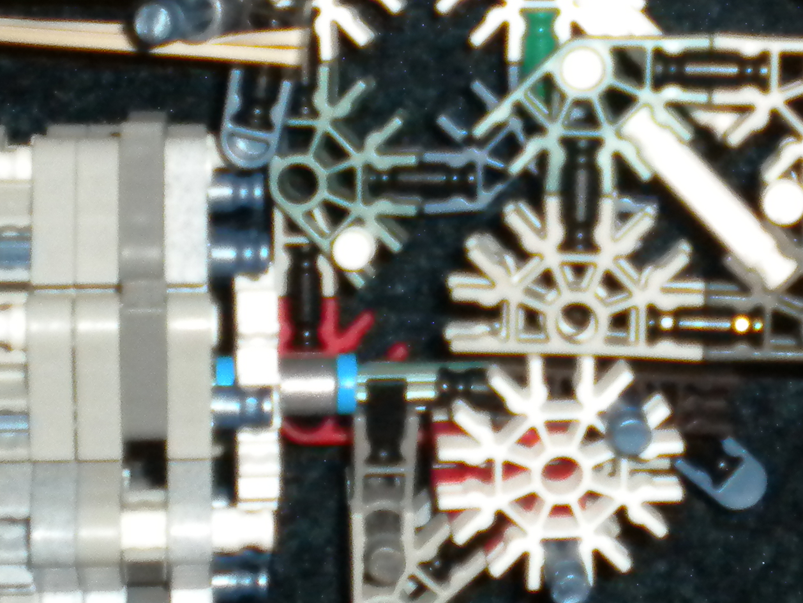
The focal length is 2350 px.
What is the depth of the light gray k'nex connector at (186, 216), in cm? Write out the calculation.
Endpoints: (190, 124), (187, 286)
Physical size ≈ 2.3 cm
Apparent size = √((190 − 187)² + (286 − 124)²) = 162 px
Depth = focal length × physical size ÷ apparent size = 2350 × 2.3 ÷ 162 = 33.4 cm
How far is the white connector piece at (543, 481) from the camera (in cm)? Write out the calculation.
Endpoints: (432, 487), (682, 487)
Physical size ≈ 3.8 cm
Apparent size = 682 − 432 = 250 px
Depth = focal length × physical size ÷ apparent size = 2350 × 3.8 ÷ 250 = 35.7 cm
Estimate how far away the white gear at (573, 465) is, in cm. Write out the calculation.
Endpoints: (433, 489), (682, 489)
Physical size ≈ 3.8 cm
Apparent size = 682 − 433 = 249 px
Depth = focal length × physical size ÷ apparent size = 2350 × 3.8 ÷ 249 = 35.9 cm
